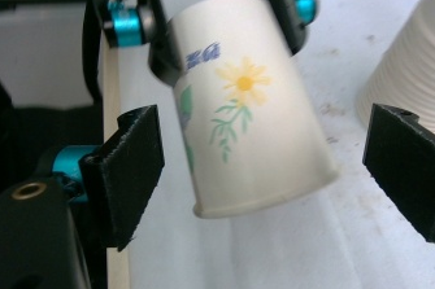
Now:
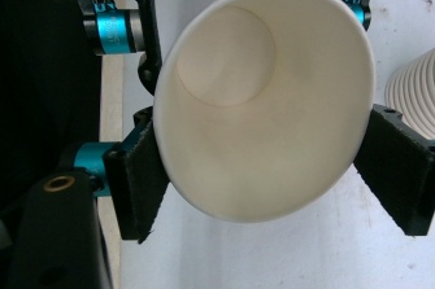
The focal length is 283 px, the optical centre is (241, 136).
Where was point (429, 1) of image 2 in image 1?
[370, 38]
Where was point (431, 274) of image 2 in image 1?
out of view
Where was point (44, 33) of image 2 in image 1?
[55, 134]
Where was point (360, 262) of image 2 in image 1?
[382, 273]
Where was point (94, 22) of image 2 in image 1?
moved
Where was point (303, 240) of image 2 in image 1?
[315, 260]
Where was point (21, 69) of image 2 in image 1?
[35, 168]
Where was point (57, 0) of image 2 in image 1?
[66, 108]
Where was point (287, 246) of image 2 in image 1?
[301, 270]
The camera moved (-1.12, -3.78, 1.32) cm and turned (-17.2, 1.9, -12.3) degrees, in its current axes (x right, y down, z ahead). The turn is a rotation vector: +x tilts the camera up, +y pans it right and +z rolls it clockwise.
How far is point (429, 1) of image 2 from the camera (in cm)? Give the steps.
In image 1: (370, 38)
Lens distortion: small
With the camera's turn undone = (370, 38) rotated by (17.2, -1.9, 12.3) degrees = (407, -33)
Shift in y = -33 - 1 = -34 px
Pixels from centre = -33 - 136 = -169 px
Depth = (focal length × move down - pixels from centre × move ahead) / shift = (283 × (-3.78) - (-169) × 1.32) / (-34) = (-1069.74 - (-223.08)) / (-34) = -846.66 / (-34) = 24.9 cm
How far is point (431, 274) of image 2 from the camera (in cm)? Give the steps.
In image 1: out of view, so can't triangulate
Estimated depth ≈ 19.7 cm
